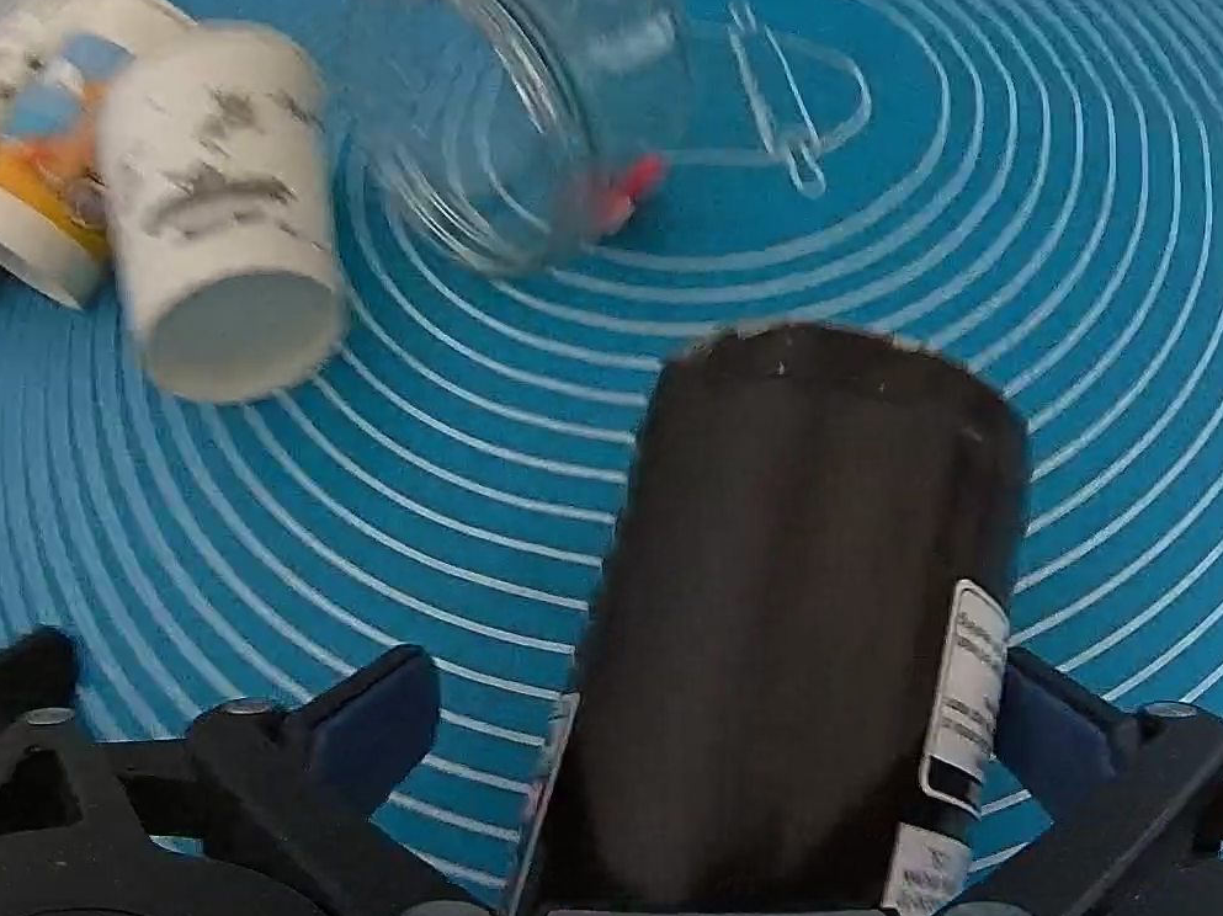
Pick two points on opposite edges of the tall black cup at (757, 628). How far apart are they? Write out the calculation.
Physical span ~ 3.9 cm
Edge pixels: (599, 583), (937, 679)
Span in pixels = sqrt((937 - 599)**2 + (679 - 583)**2) = 351 px
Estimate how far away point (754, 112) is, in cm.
23.6
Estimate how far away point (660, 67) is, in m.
0.182
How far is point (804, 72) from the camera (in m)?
0.244
